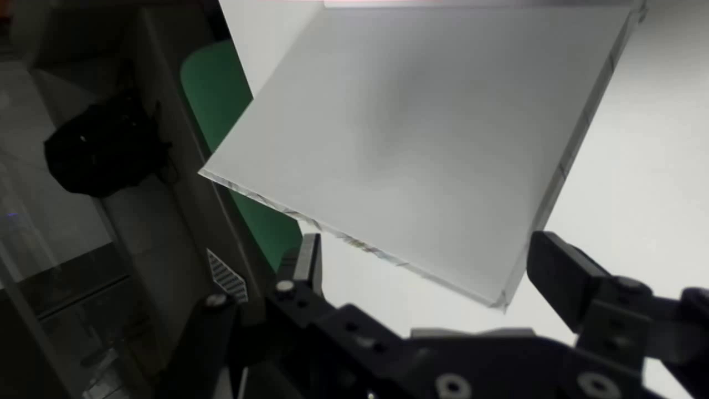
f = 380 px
[INFO] Euclidean distance the green chair at (216, 89) to the spot at pixel (390, 361): 0.6m
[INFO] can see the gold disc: no
[INFO] the spot at pixel (56, 266) depth value: 2.2m
